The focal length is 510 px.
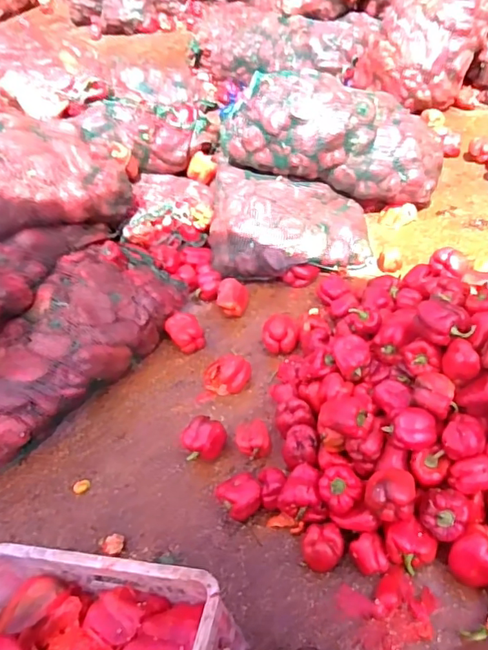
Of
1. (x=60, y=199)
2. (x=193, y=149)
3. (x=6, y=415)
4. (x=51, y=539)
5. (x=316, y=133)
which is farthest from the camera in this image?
(x=193, y=149)

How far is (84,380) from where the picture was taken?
4.227ft

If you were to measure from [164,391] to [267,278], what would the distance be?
48.9 cm

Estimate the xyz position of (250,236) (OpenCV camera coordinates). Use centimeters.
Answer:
(3.6, -25.7, 163.8)

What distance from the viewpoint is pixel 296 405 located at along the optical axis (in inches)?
44.37

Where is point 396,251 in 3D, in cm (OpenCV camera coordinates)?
(48.7, -22.7, 161.2)

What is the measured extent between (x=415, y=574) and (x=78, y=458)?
2.699ft

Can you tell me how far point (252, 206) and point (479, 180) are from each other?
0.986m

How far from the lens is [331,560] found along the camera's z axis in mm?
881

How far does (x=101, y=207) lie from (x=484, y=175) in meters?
1.454

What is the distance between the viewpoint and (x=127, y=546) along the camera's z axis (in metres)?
1.035

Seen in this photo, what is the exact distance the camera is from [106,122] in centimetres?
188.2

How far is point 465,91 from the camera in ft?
8.172

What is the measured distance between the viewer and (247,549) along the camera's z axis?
3.222 feet

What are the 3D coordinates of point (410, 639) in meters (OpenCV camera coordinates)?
(0.283, 0.537, 0.778)

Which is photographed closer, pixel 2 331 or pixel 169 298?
pixel 2 331

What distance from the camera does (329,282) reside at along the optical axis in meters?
1.526

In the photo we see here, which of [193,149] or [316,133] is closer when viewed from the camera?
[316,133]

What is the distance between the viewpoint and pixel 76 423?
1357 mm

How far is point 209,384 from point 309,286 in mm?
496

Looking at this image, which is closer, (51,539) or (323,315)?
(51,539)

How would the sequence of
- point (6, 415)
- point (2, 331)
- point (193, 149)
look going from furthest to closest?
point (193, 149)
point (2, 331)
point (6, 415)

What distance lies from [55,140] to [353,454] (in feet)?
3.851
